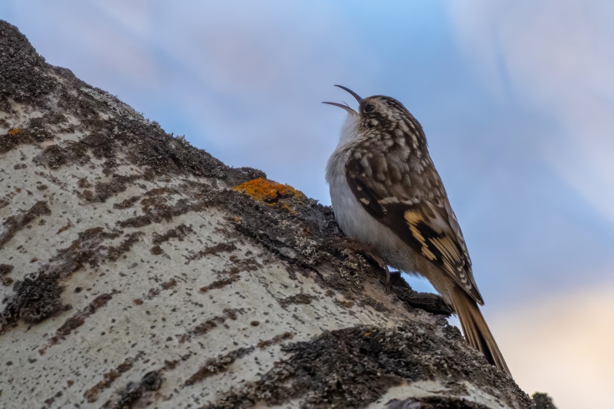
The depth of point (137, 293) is 8.8 inches.
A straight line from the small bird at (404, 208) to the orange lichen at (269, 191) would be 2.6 inches long.
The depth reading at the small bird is 12.8 inches.
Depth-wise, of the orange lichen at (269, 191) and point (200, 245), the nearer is point (200, 245).
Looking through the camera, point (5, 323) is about 8.8 inches away.
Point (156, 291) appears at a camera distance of 8.8 inches.
